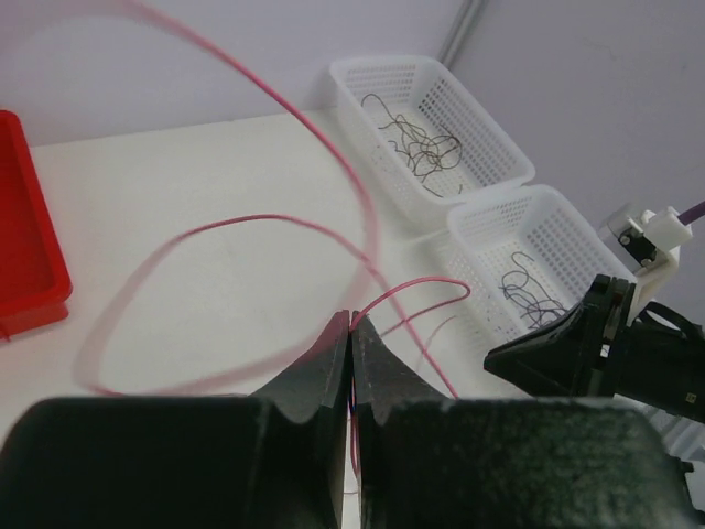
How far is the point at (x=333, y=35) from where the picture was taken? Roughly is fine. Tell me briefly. About 722 millimetres.
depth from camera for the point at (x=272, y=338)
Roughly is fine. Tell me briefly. Looks like 566 millimetres.
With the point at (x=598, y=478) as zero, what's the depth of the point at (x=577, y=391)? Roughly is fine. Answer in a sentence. It's 270 millimetres deeper.
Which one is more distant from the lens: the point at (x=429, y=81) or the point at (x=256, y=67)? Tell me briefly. The point at (x=429, y=81).
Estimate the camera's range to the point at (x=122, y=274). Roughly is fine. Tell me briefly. Close to 559 millimetres.
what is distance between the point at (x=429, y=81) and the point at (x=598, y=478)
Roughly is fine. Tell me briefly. approx 972 millimetres
